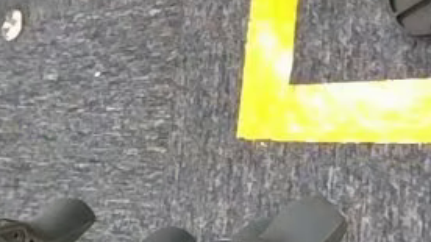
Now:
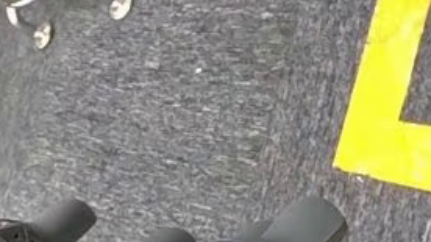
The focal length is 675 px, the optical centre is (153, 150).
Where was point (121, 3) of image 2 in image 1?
[11, 24]
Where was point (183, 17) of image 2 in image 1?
[75, 27]
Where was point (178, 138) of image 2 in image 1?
[87, 141]
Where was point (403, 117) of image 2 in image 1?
[293, 81]
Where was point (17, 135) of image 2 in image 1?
out of view
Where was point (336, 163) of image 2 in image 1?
[239, 134]
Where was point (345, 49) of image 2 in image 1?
[231, 29]
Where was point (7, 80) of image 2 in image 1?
out of view
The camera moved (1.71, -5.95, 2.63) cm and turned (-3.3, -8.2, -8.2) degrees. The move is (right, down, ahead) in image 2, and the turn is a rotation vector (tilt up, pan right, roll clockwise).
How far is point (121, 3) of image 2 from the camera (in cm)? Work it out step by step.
Same point in image 1: (11, 24)
Lens distortion: small
Without the rotation = (11, 24) rotated by (3.3, 8.2, 8.2) degrees = (130, -26)
Shift in y = -26 - 3 = -29 px
Pixels from centre = -26 - 150 = -176 px
Depth = (focal length · move down - pixels from centre · move ahead) / shift = (675 · (-5.95) - (-176) · 2.63) / (-29) = (-4016.25 - (-462.88)) / (-29) = -3553.37 / (-29) = 122.5 cm
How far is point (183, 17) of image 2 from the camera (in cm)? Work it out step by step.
Same point in image 1: (75, 27)
Lens distortion: small
Without the rotation = (75, 27) rotated by (3.3, 8.2, 8.2) degrees = (193, -16)
Shift in y = -16 - 17 = -33 px
Pixels from centre = -16 - 150 = -166 px
Depth = (focal length · move down - pixels from centre · move ahead) / shift = (675 · (-5.95) - (-166) · 2.63) / (-33) = (-4016.25 - (-436.58)) / (-33) = -3579.67 / (-33) = 108.5 cm
